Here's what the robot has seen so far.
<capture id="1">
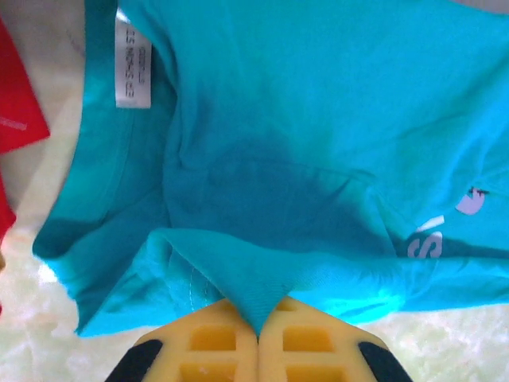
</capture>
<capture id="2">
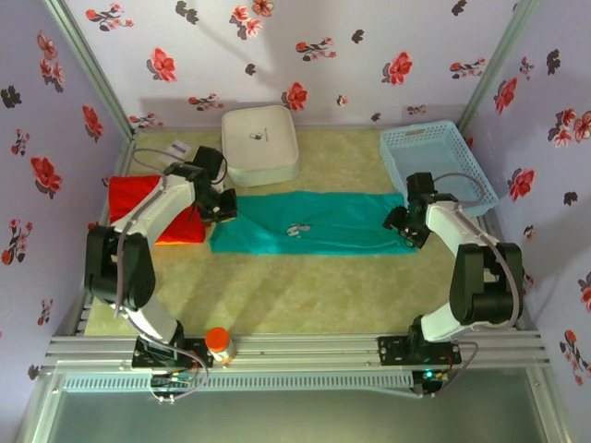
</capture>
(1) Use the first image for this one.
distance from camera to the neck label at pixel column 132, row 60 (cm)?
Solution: 14.6
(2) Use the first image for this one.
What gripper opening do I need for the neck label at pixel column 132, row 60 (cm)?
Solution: 1.6
